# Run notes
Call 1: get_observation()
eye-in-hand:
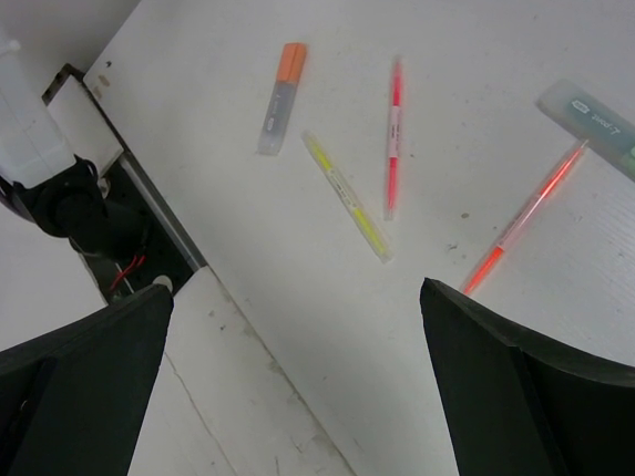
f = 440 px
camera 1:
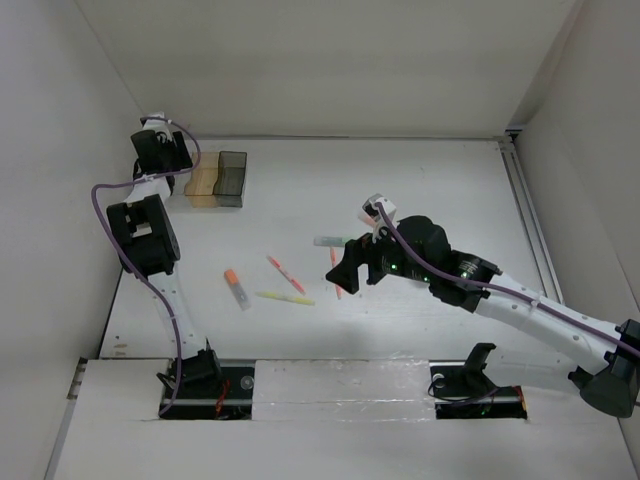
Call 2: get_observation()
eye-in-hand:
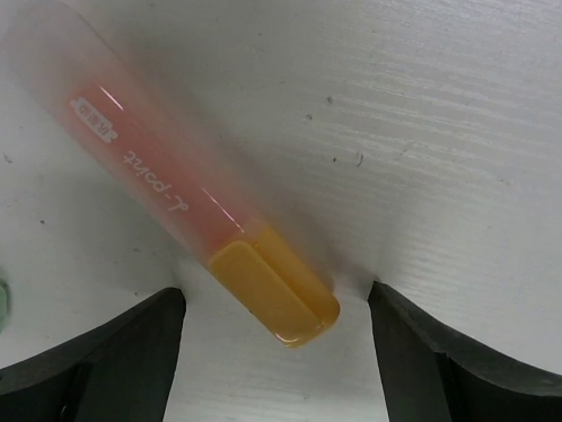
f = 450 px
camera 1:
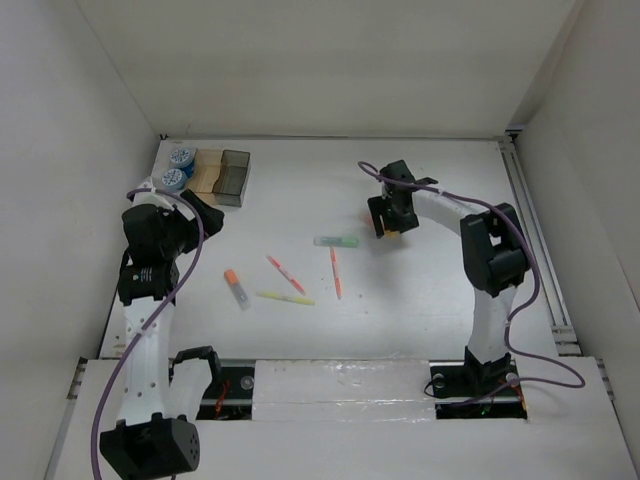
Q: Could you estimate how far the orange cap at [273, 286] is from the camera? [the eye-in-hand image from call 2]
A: 13.4 centimetres.
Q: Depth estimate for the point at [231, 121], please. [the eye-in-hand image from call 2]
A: 12.9 centimetres.
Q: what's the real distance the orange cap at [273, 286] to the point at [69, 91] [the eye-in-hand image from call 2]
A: 7.9 centimetres.
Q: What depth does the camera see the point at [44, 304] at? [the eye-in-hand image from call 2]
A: 15.7 centimetres.
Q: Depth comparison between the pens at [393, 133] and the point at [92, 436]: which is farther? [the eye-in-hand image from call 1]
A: The pens at [393, 133].
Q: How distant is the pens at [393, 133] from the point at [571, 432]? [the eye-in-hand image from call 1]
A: 34.1 centimetres.
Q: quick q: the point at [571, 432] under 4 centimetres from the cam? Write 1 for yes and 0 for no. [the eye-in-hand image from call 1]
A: 0
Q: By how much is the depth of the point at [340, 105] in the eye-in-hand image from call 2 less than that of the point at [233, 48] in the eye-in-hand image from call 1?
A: 36.8 centimetres.
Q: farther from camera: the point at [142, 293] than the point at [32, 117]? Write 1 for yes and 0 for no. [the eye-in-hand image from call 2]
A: 1
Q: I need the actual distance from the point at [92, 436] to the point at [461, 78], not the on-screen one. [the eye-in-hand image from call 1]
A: 37.3 centimetres.
